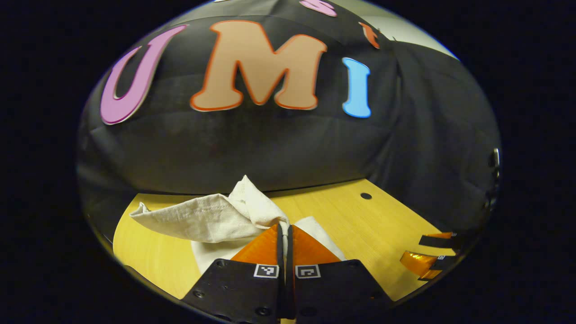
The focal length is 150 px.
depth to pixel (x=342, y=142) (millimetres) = 468
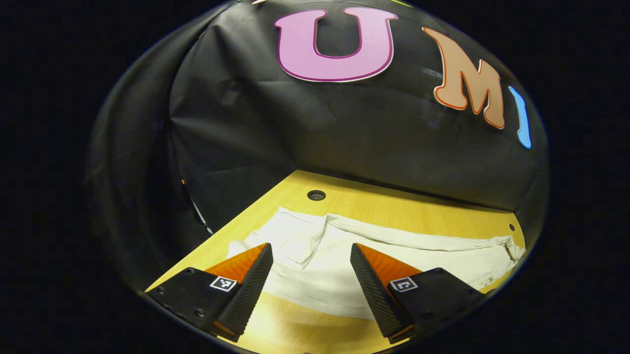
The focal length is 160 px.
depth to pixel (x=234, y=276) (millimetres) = 75
